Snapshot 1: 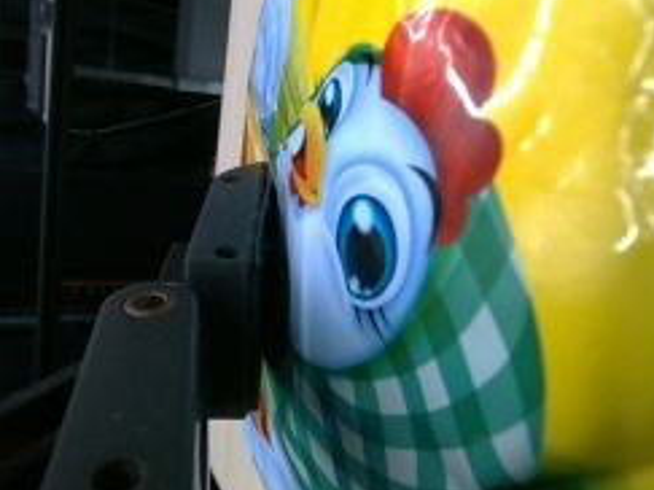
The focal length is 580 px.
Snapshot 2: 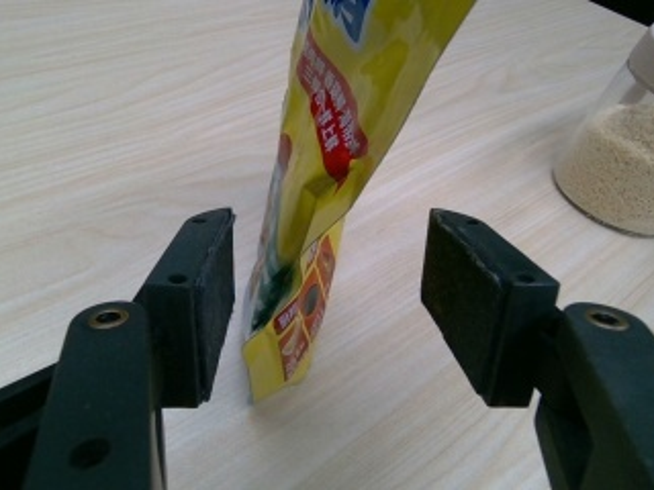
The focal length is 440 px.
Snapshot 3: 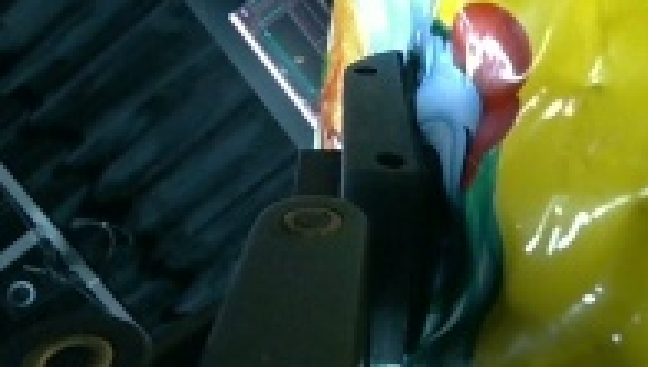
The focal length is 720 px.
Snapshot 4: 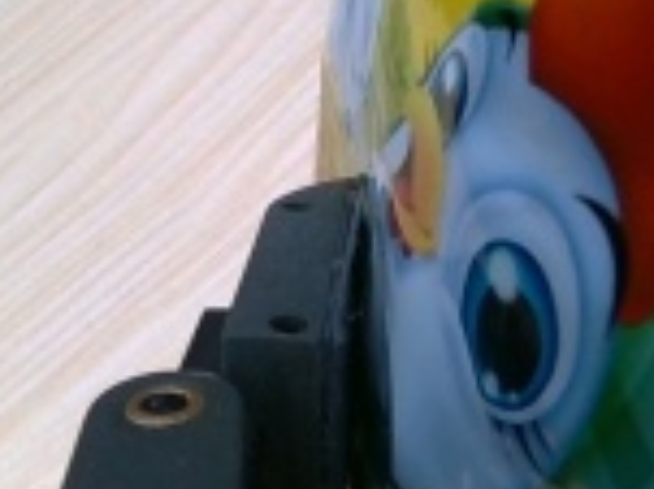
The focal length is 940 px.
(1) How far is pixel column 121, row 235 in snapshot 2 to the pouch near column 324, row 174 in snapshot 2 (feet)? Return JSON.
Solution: {"value_ft": 0.5}
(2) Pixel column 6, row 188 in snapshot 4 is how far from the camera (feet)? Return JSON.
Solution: {"value_ft": 1.0}
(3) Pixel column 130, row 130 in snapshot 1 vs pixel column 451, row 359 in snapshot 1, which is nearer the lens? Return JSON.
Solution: {"value": "pixel column 451, row 359 in snapshot 1"}
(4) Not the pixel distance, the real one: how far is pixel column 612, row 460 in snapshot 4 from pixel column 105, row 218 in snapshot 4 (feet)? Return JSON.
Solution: {"value_ft": 0.7}
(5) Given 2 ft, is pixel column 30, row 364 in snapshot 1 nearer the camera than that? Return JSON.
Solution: {"value": false}
